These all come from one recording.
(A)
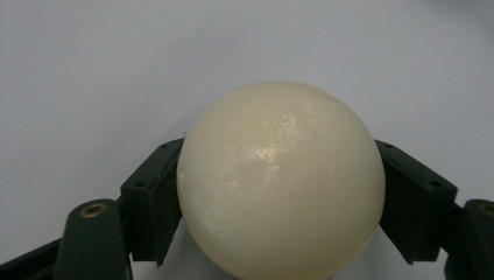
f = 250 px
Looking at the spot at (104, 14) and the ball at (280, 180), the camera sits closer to the ball at (280, 180).
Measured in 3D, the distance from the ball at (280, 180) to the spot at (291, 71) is 8.1 cm.
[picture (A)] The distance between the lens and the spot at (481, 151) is 11.6 cm.
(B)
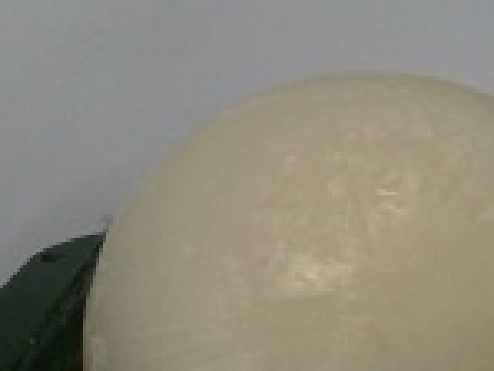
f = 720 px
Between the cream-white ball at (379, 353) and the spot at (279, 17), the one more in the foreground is the cream-white ball at (379, 353).
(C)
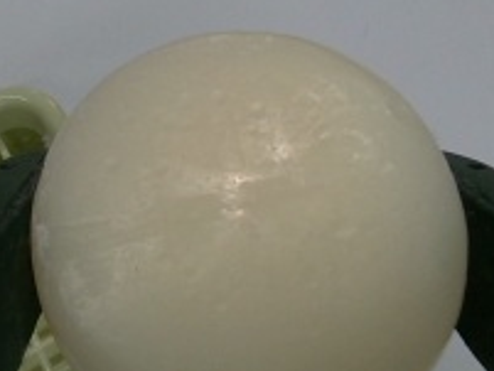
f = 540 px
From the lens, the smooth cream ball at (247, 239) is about 6.9 cm away.
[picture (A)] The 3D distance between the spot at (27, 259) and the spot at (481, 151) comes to 17.1 cm.
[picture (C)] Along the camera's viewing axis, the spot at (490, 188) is 8.8 cm out.
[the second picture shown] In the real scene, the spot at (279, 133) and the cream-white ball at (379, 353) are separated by 2.7 cm, point to point.
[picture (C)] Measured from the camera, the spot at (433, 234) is 7.8 cm away.
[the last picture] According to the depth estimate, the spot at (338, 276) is 7.0 cm from the camera.
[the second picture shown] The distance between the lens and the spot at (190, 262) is 7.4 cm.
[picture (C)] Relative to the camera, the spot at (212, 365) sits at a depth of 6.7 cm.
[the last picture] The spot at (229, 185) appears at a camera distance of 7.1 cm.
